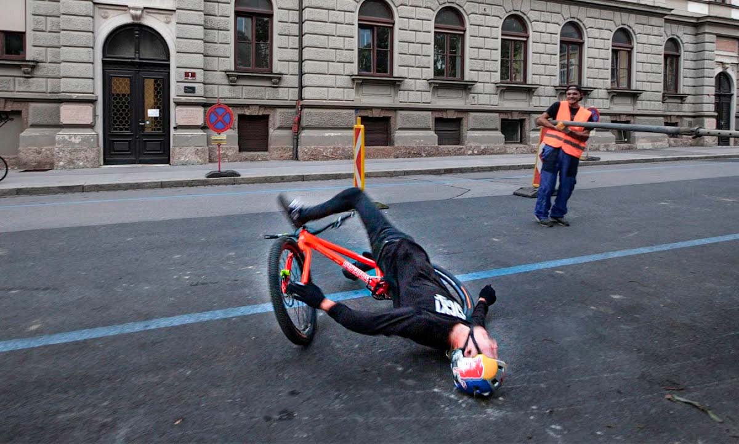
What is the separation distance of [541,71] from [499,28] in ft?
7.82

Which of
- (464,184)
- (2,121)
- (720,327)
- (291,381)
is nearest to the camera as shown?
(291,381)

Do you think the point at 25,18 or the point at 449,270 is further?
the point at 25,18

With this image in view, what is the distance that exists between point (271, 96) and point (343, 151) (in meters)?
2.73

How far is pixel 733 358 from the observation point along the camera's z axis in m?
3.62

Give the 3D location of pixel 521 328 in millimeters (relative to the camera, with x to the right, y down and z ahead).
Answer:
(973, 678, 4117)

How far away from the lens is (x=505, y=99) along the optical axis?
23.0 meters

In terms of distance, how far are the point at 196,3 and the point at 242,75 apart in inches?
91.6

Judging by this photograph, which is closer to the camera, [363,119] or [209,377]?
[209,377]

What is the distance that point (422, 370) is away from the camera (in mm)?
3436

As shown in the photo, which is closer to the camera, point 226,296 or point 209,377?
point 209,377

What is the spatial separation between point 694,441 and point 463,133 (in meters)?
20.1

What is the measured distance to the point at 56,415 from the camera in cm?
293

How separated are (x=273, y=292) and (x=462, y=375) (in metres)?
1.08

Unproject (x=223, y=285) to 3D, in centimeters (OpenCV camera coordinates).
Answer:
(-116, 51, 514)

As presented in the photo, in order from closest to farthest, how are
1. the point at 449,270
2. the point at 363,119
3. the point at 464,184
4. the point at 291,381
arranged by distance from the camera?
1. the point at 291,381
2. the point at 449,270
3. the point at 464,184
4. the point at 363,119

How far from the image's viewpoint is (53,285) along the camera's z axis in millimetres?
5160

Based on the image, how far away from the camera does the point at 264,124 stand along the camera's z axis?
19766 millimetres

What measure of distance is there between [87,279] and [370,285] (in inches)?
103

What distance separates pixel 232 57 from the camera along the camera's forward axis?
19.0m

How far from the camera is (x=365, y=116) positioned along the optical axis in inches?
813

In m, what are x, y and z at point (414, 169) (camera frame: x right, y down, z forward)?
(1.11, -1.27, 15.78)

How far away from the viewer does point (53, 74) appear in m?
17.1
